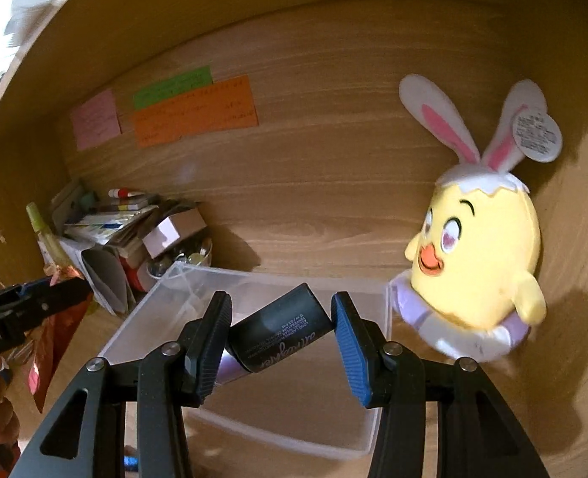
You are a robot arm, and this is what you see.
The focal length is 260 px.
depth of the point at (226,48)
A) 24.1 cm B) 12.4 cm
A
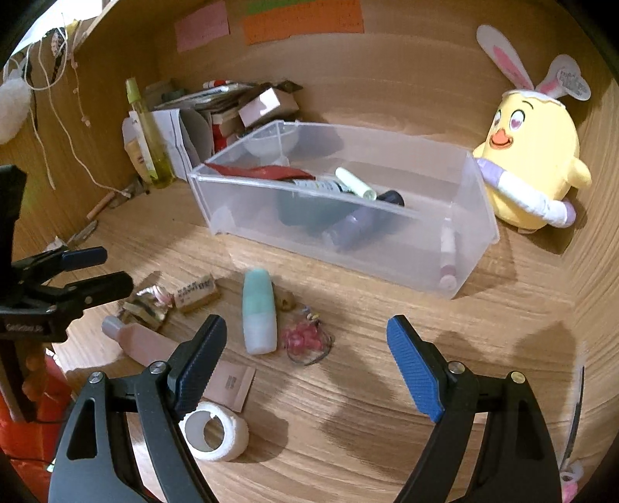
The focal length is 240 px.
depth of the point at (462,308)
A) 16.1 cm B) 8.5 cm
A
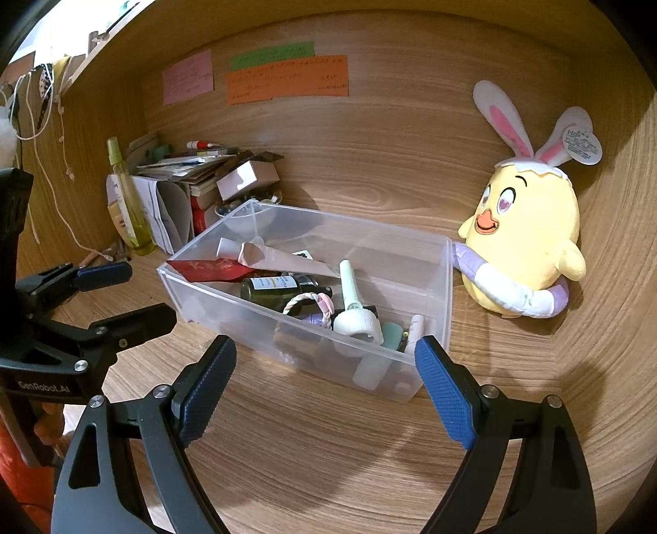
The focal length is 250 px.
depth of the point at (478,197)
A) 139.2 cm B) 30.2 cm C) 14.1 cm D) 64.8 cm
B
